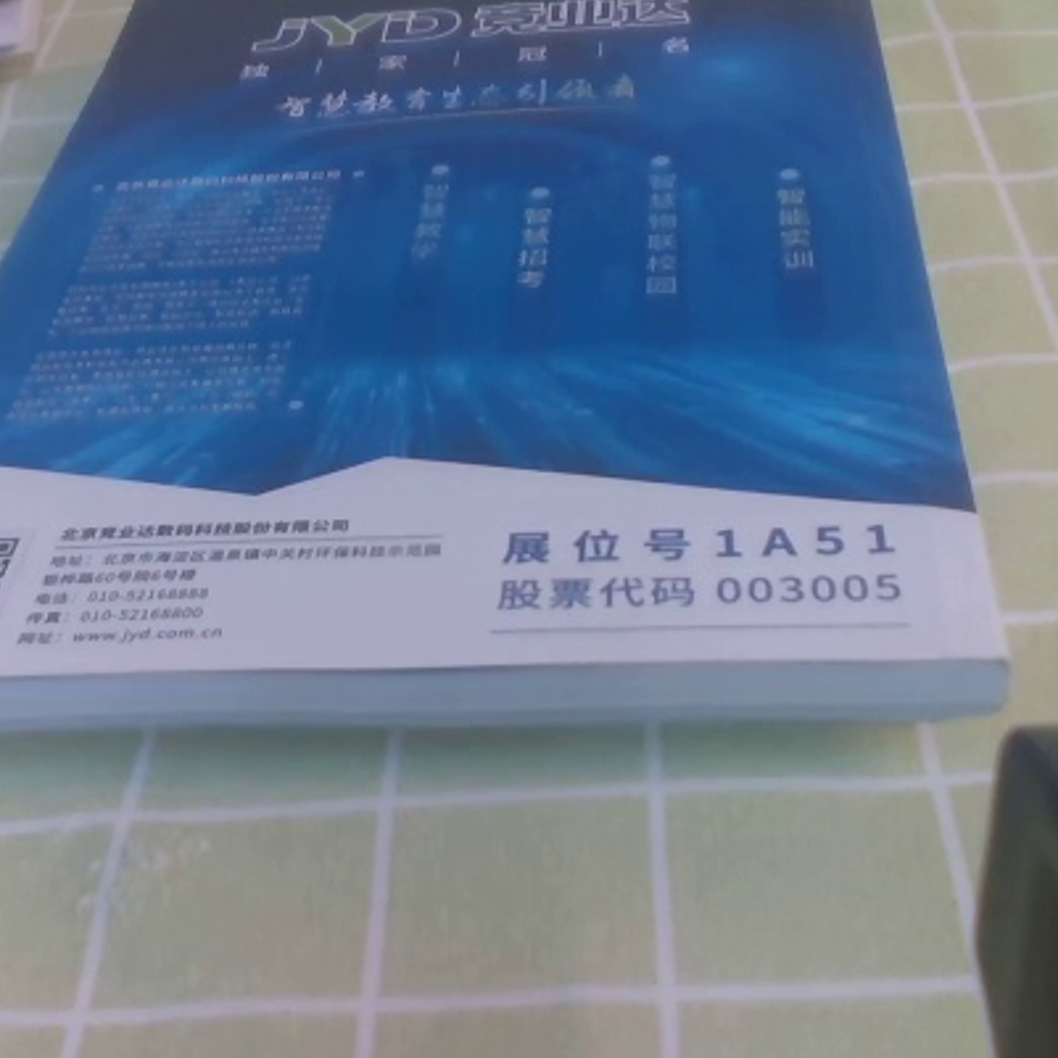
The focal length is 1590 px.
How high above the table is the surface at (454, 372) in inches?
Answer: 1.2 in
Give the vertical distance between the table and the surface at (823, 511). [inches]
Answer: 1.2 in
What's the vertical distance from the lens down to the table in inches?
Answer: 8.8 in
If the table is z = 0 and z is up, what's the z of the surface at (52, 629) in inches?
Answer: 1.2 in
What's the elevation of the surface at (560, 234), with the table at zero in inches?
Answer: 1.2 in
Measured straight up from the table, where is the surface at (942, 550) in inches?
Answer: 1.2 in
